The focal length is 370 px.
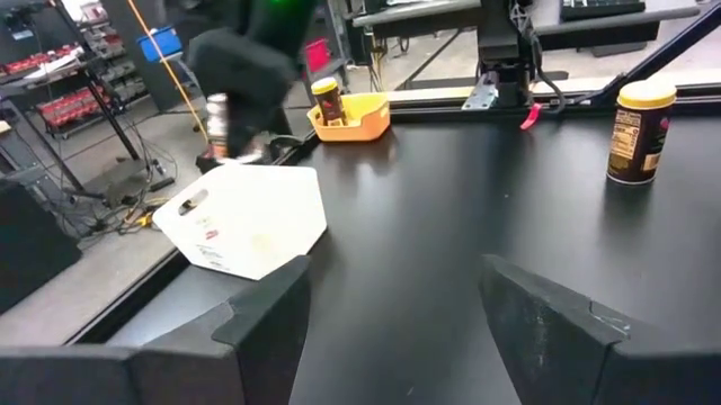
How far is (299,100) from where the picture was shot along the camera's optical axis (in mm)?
3739

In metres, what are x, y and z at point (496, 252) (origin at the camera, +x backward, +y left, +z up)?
(-0.391, -0.142, -0.050)

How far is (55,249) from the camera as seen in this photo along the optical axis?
2190 millimetres

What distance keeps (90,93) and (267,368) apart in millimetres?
3990

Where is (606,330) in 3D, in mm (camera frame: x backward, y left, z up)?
(-63, -42, -22)

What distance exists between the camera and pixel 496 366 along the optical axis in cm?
29.1

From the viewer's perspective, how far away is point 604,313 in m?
0.069

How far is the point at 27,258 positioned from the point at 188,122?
252.6cm

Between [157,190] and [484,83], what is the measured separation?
9.560 feet

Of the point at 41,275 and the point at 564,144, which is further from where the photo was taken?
the point at 41,275

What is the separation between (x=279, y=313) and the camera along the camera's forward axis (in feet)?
0.248

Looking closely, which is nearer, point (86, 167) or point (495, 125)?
point (495, 125)

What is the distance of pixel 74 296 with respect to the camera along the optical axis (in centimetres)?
200.3

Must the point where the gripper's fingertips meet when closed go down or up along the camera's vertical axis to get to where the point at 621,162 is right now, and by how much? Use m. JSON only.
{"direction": "up", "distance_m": 0.070}

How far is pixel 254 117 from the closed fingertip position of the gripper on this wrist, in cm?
21.7

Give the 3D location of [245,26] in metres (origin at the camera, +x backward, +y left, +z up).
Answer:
(-0.274, 0.090, 0.136)

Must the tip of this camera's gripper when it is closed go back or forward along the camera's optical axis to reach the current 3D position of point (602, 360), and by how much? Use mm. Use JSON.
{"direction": "back", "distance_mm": 51}

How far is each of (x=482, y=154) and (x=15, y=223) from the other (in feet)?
8.436

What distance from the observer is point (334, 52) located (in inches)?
132.58

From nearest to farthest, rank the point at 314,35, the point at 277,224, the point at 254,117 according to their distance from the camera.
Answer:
the point at 254,117 → the point at 277,224 → the point at 314,35

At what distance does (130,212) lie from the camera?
8.806 ft

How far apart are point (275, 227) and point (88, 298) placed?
2.141 m

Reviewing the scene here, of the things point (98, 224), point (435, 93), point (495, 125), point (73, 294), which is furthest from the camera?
point (98, 224)

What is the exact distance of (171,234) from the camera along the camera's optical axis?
1.526 ft

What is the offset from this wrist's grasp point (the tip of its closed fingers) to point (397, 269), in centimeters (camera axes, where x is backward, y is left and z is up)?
(-29.6, -2.7, -5.1)

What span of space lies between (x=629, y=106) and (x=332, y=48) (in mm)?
3306

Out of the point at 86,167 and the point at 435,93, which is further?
the point at 86,167
